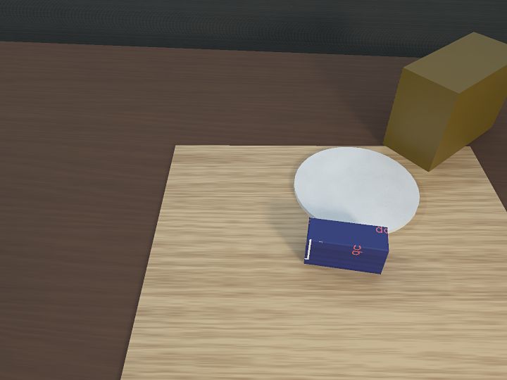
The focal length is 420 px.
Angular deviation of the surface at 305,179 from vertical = 90°
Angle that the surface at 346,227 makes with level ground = 0°
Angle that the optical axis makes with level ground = 45°
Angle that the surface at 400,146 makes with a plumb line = 0°
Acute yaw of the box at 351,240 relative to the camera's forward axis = 80°
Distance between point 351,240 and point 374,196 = 7.5 cm
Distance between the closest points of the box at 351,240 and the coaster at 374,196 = 1.1 cm
